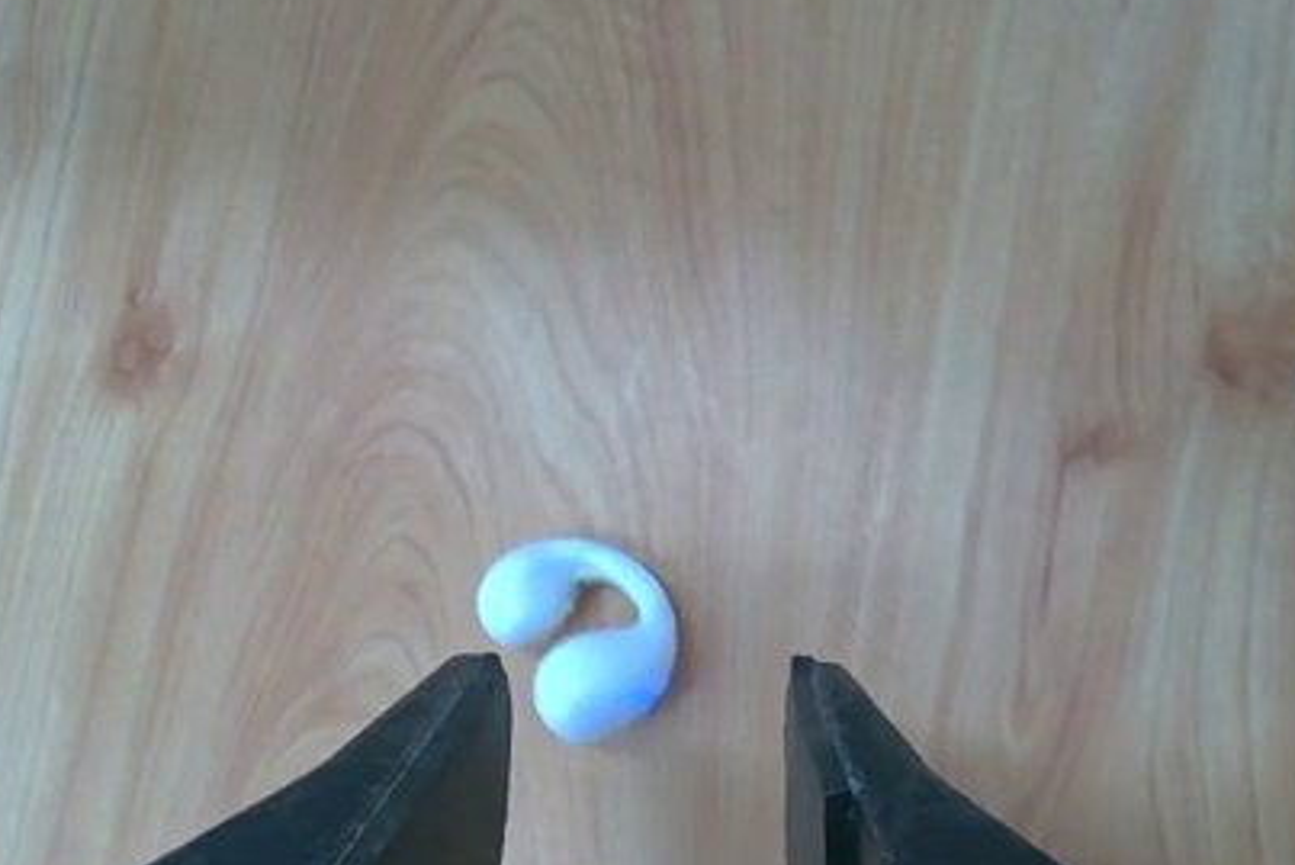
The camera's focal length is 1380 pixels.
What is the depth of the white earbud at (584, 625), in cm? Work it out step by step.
Real size ~ 2.7 cm
Endpoints: (532, 543), (641, 713)
Size in pixels = sqrt((641 - 532)**2 + (713 - 543)**2) = 202 px
Depth = focal length * real size / size in pixels = 1380 * 2.7 / 202 = 18.4 cm
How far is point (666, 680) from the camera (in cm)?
18.3
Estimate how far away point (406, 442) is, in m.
0.199
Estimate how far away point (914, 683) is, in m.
0.178
